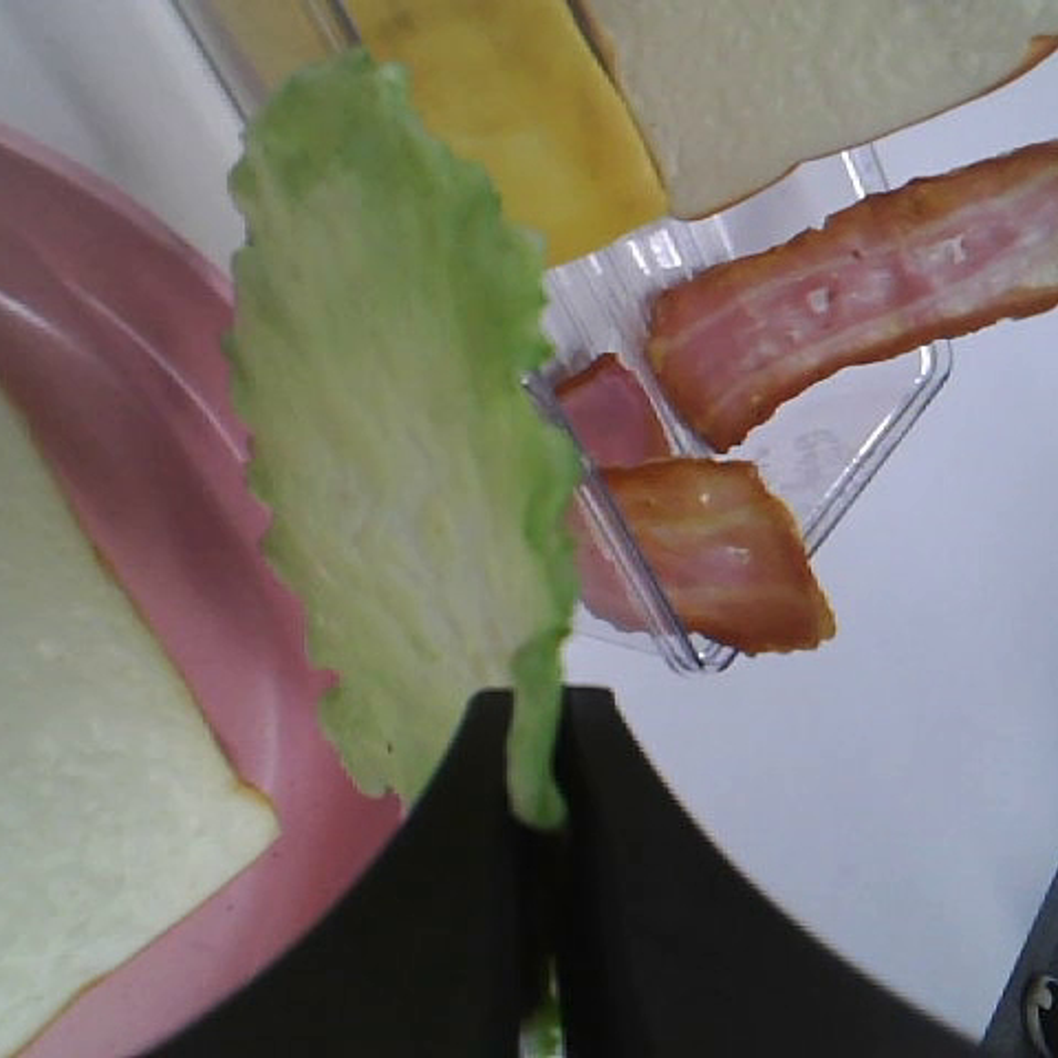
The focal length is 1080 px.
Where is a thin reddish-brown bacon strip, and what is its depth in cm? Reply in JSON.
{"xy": [970, 247], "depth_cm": 28.4}
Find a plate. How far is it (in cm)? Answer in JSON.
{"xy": [100, 318], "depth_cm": 19.0}
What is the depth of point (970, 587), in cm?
41.0
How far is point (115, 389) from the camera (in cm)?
19.2
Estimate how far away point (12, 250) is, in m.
0.18
